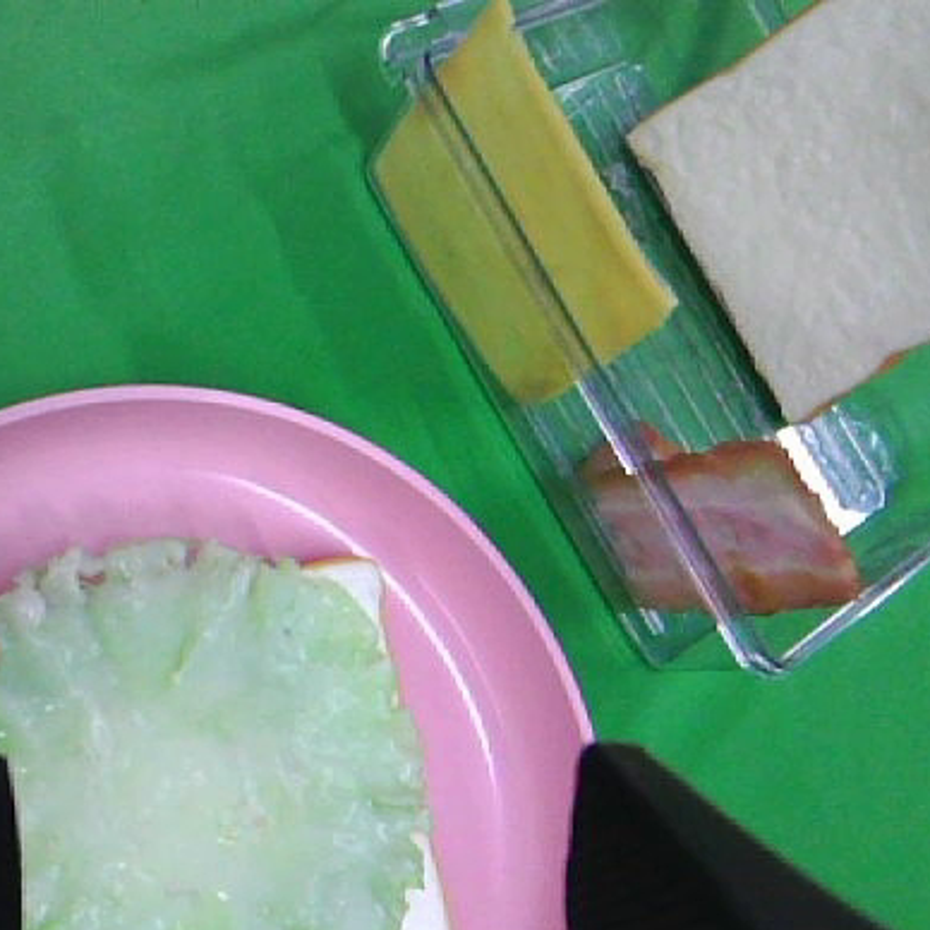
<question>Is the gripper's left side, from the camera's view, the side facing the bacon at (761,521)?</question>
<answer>No.</answer>
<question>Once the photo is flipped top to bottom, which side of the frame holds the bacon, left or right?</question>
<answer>Right.</answer>
